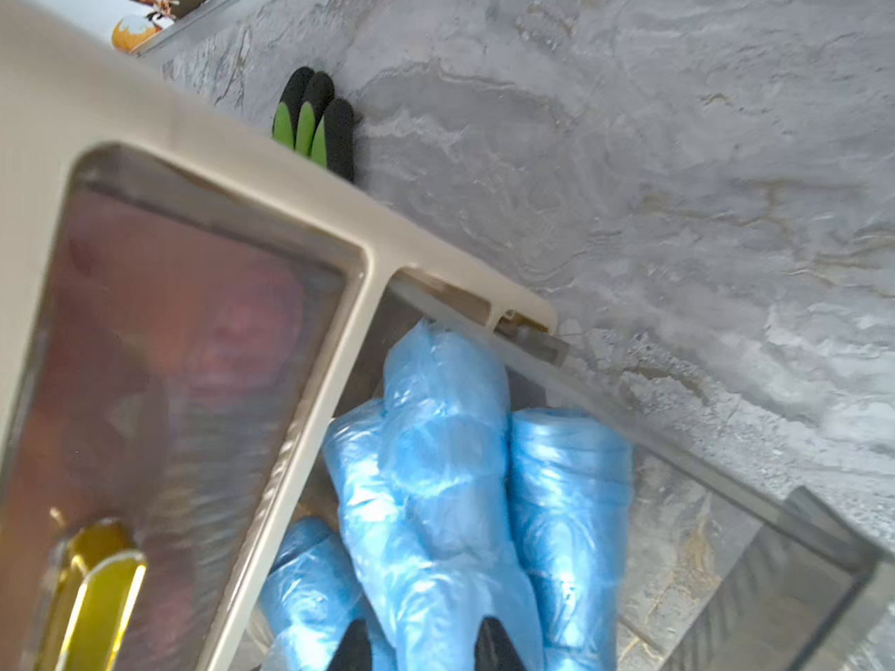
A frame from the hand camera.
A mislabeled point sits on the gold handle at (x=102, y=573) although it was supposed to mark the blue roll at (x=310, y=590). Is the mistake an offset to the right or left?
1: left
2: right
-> 1
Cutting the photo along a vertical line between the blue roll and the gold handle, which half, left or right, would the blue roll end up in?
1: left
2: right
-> 2
